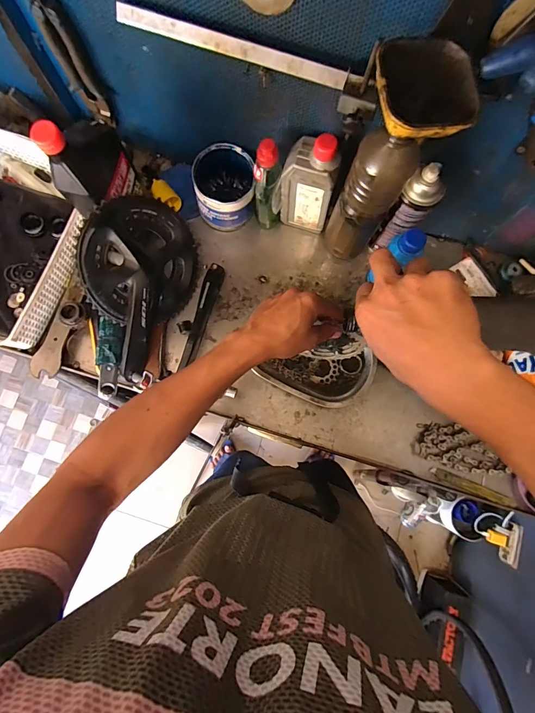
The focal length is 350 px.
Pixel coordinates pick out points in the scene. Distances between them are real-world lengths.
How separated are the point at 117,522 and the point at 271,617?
3.850ft

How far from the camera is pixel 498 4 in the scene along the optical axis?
32.0cm

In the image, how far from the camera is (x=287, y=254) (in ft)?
2.092

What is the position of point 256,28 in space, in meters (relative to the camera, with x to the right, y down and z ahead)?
(-0.012, -0.373, 0.399)

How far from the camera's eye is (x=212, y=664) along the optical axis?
8.29 inches

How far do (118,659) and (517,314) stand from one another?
43.3cm

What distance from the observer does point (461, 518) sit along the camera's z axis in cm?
112.6

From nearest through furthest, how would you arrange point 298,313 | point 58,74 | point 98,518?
point 98,518, point 298,313, point 58,74

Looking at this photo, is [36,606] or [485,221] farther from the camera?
[485,221]

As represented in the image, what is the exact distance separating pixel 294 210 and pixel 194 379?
361 millimetres

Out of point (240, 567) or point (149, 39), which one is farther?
point (149, 39)

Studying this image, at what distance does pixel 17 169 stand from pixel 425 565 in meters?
1.657

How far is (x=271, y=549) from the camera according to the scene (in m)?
0.350

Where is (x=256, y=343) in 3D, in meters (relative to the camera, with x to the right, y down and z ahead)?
(-0.013, -0.015, 0.405)

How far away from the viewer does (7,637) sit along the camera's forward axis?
0.696 feet

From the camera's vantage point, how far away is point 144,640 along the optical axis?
0.214 m

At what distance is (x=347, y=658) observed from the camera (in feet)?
0.734

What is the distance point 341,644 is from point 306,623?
0.086ft

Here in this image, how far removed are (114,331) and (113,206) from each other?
188 mm

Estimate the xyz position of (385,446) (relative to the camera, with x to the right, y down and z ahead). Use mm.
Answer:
(191, 147, 570)

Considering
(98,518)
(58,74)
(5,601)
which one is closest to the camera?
(5,601)

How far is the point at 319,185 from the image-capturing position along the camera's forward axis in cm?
50.2
